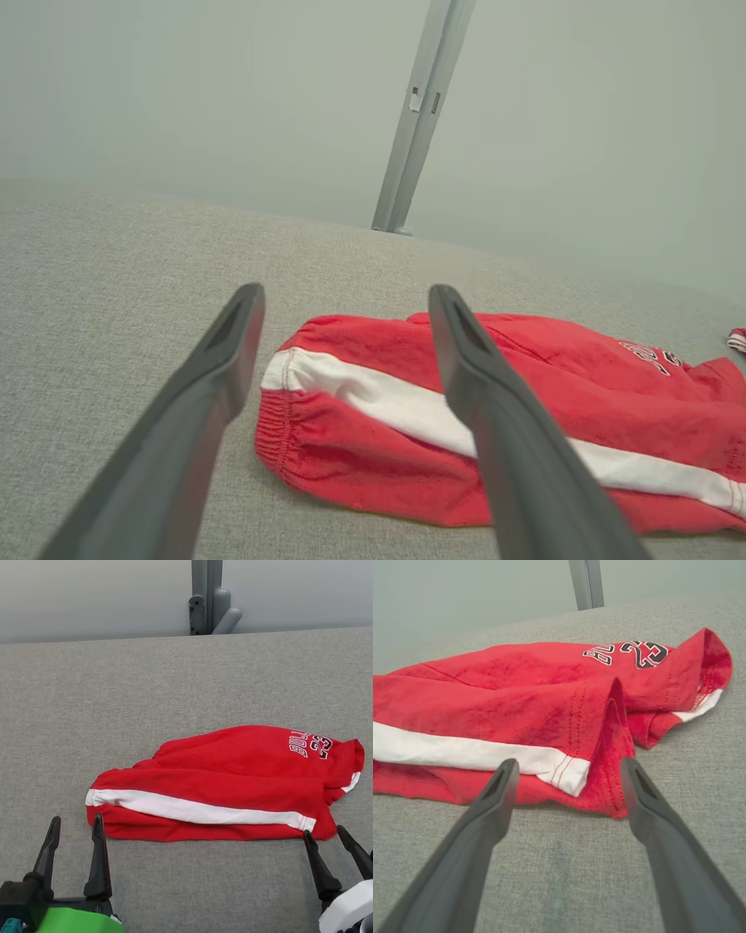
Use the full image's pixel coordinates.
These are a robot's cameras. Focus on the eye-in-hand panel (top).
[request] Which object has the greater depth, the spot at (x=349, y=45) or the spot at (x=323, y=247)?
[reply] the spot at (x=349, y=45)
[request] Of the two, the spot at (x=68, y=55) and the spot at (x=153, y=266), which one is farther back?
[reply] the spot at (x=68, y=55)
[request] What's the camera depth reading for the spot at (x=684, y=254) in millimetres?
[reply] 969mm
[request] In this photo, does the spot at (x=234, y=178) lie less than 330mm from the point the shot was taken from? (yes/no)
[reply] no
